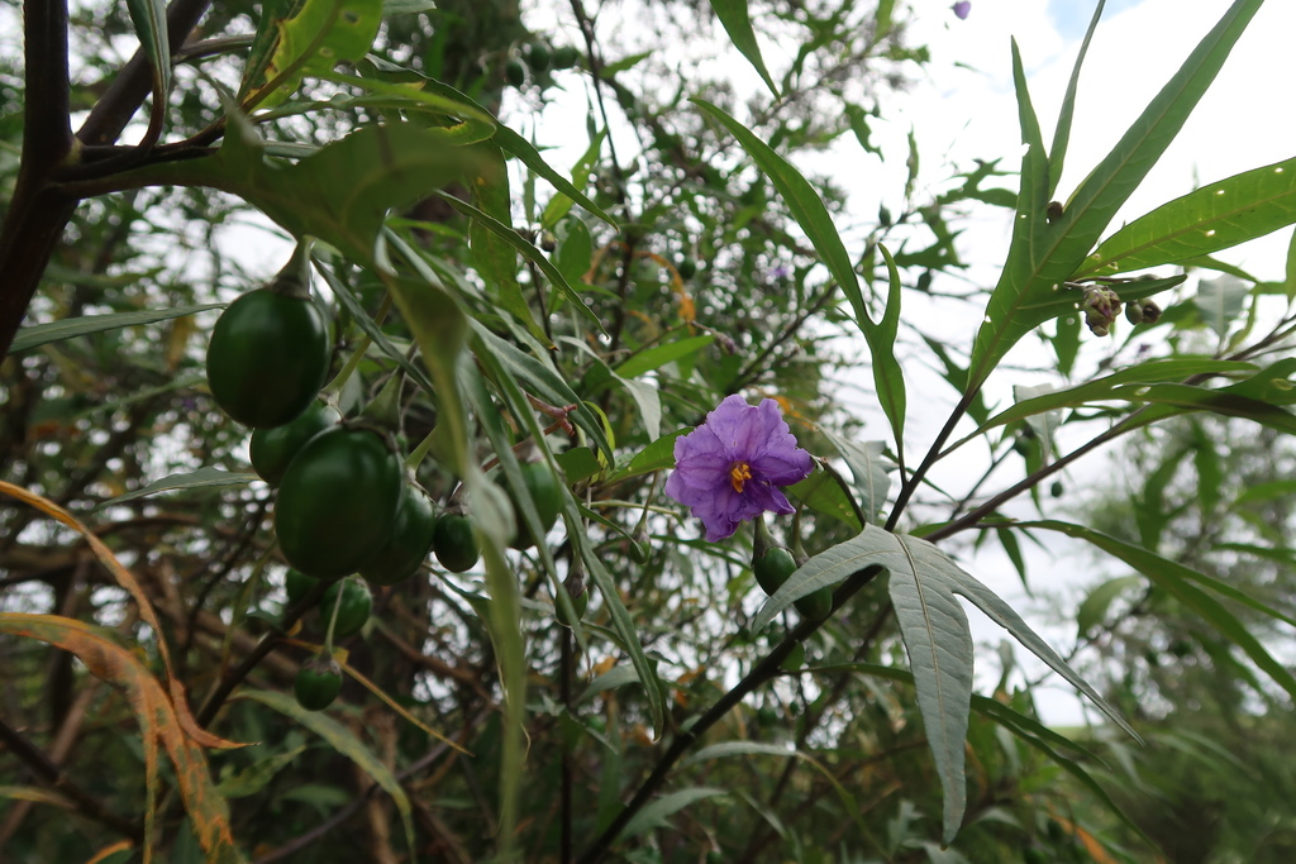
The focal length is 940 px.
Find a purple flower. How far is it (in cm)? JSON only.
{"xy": [737, 466], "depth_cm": 27.0}
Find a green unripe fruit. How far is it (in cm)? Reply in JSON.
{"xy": [338, 501], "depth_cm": 16.2}
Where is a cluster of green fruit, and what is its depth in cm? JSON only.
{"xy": [324, 469], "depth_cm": 16.3}
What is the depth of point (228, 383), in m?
0.165
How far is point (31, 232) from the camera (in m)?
0.169
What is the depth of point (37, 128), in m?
0.165
